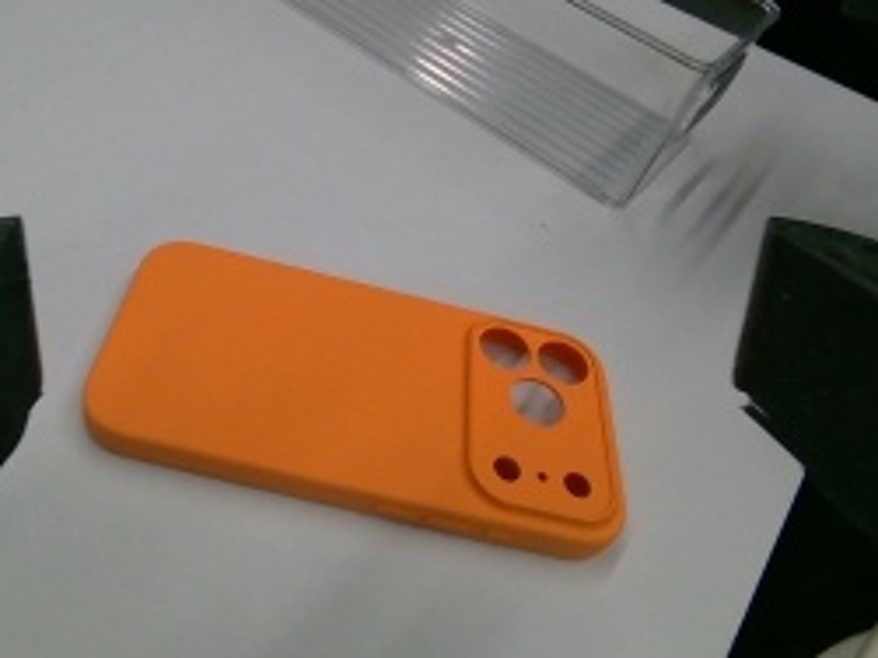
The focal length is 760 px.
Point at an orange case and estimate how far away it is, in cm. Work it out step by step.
Pixel: (316, 386)
Edge pixels: (108, 336), (618, 460)
Size in the image = sqrt((618 - 108)^2 + (460 - 336)^2) = 525 px
True size ≈ 15.1 cm
Distance from the camera = focal length * true size / size in the image = 760 * 15.1 / 525 = 21.9 cm
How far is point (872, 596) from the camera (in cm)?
22.0
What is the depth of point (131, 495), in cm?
19.7
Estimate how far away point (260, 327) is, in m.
0.230
